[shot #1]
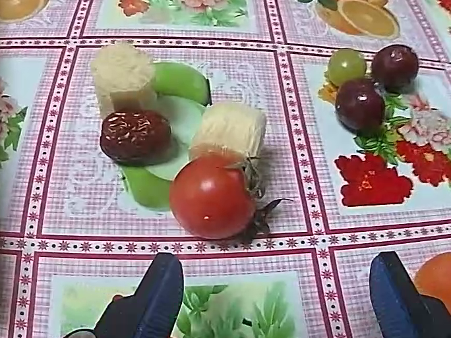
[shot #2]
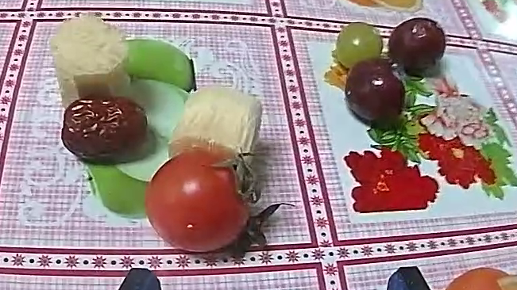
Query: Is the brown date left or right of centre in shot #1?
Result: Left.
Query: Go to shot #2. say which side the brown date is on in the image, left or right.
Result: Left.
